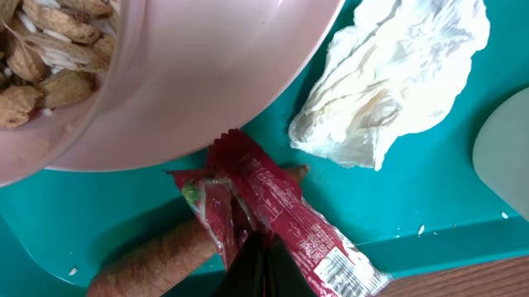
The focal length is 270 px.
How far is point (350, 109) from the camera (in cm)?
10.3
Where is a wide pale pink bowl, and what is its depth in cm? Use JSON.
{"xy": [212, 54], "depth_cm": 10.3}
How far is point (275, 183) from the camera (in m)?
0.102
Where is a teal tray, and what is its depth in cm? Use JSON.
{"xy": [78, 217], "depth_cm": 13.4}
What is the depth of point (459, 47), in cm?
9.0
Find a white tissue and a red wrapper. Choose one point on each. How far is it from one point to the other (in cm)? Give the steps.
White tissue: pixel (390, 85), depth ≈ 9.8 cm
Red wrapper: pixel (241, 193), depth ≈ 10.2 cm
Offset in the image plane ≈ 6.8 cm
Depth offset = 10.2 - 9.8 = 0.4 cm
Straight-line distance = sqrt(offset in the image plane^2 + depth offset^2) = sqrt(6.8^2 + 0.4^2) = 6.8 cm
